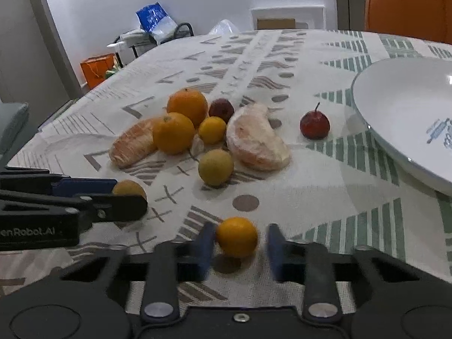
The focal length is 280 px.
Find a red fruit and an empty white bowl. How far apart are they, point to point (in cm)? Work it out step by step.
Red fruit: pixel (315, 124), depth ≈ 22.6 cm
Empty white bowl: pixel (402, 94), depth ≈ 24.1 cm
Difference in the image plane ≈ 10.6 cm
Depth difference = 24.1 - 22.6 = 1.5 cm
Distance = sqrt(difference in the image plane^2 + depth difference^2) = sqrt(10.6^2 + 1.5^2) = 10.7 cm
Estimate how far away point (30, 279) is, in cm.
16.2
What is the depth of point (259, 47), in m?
0.428
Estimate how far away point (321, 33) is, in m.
0.440
